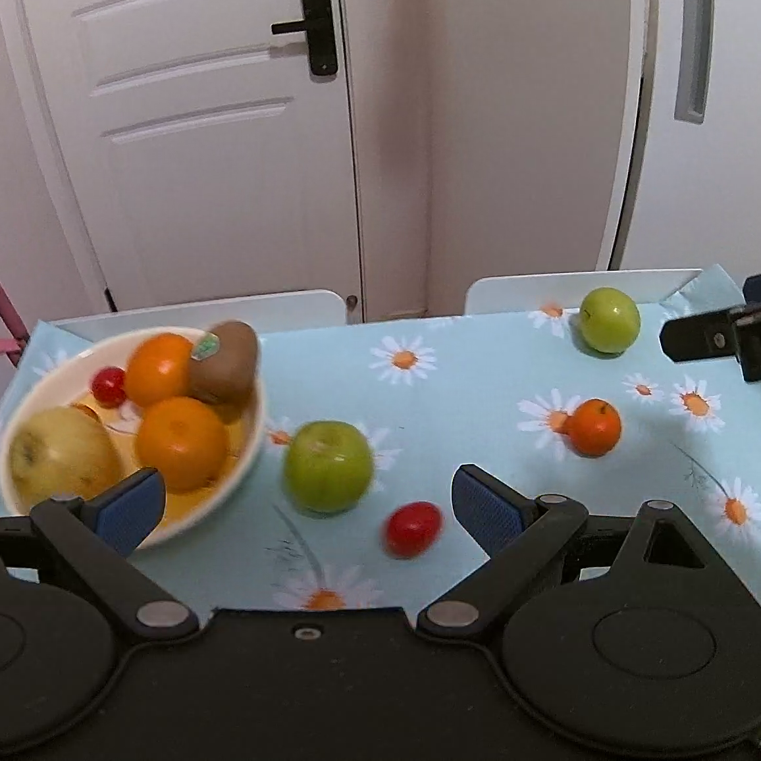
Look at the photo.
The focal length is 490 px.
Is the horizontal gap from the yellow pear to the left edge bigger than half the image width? no
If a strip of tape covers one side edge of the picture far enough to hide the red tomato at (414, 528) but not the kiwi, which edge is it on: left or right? right
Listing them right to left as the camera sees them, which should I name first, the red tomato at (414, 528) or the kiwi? the red tomato
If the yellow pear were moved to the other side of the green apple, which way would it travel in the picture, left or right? right
